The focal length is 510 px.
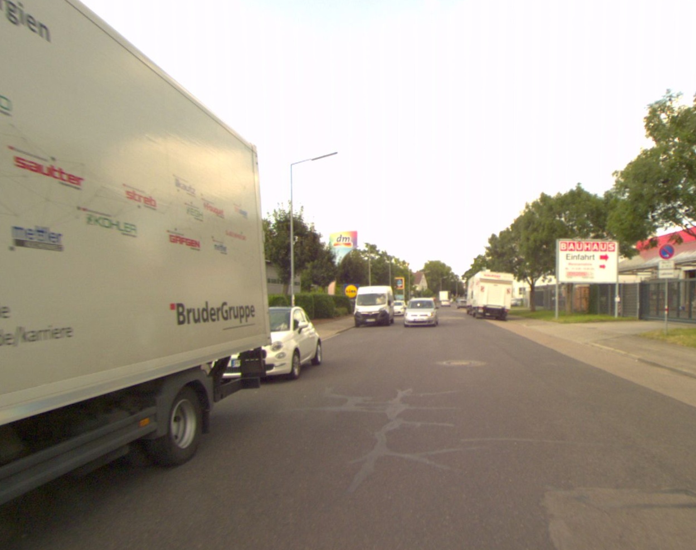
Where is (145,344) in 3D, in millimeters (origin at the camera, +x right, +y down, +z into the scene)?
(-1600, 582, 4395)

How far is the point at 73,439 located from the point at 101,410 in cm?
26

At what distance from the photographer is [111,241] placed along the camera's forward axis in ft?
13.4

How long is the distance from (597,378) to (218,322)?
7.72 m

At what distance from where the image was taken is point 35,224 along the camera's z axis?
11.2 ft

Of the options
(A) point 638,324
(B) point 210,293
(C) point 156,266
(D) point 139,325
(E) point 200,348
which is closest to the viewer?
(D) point 139,325

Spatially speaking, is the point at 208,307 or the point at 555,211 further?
the point at 555,211

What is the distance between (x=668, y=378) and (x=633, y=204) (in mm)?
9970

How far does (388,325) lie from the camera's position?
29.7 m

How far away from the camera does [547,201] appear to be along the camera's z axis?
117 ft

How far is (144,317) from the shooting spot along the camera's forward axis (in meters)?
4.42

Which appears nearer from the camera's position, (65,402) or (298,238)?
(65,402)

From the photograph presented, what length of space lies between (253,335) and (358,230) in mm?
45709

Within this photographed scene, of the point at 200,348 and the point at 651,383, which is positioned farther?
the point at 651,383

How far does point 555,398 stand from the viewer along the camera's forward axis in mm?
7588

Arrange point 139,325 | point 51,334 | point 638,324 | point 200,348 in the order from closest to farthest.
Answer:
point 51,334 → point 139,325 → point 200,348 → point 638,324

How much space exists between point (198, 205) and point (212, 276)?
755mm

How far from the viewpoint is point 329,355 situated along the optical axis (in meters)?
15.7

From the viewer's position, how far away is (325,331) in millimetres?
26032

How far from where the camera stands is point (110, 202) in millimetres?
4151

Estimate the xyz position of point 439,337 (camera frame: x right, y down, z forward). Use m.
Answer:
(3.77, 2.51, 19.84)

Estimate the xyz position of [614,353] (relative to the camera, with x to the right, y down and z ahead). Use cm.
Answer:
(845, 245, 1478)

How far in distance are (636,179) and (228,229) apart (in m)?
15.3
